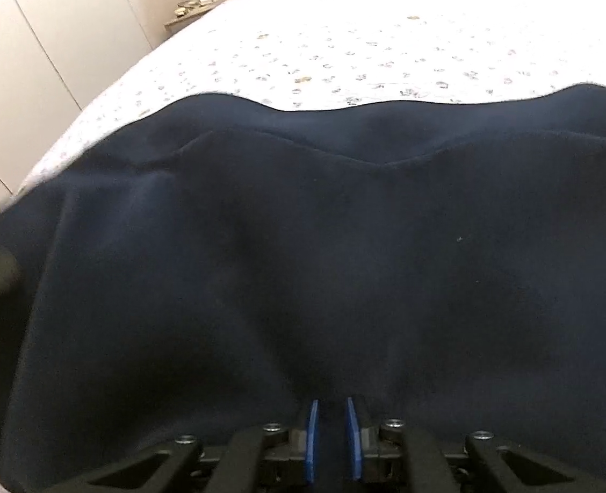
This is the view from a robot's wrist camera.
camera to the spot at (406, 8) distance pls
Roughly is fine. -> 0.54 metres
camera to the spot at (505, 38) distance pls
Roughly is fine. -> 0.41 metres
camera to the spot at (204, 40) distance pls
Roughly is fine. -> 0.67 metres
camera to the spot at (365, 88) distance pls
Roughly is fine. -> 0.38 metres
camera to the spot at (522, 36) distance pls
Roughly is fine. -> 0.41 metres
camera to the spot at (305, 72) distance pls
Roughly is fine. -> 0.44 metres
Estimate, in the real 3D scene, the distance from the spot at (522, 36) to the spot at (505, 38). Roughly is fine. -> 0.03 metres
depth from camera for the spot at (156, 101)
Roughly is fine. -> 0.51 metres
